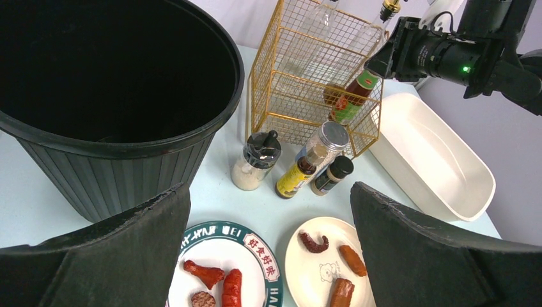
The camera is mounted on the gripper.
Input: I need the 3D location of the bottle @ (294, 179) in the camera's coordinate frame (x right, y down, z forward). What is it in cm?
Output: 3.8, 4.6, 49.7
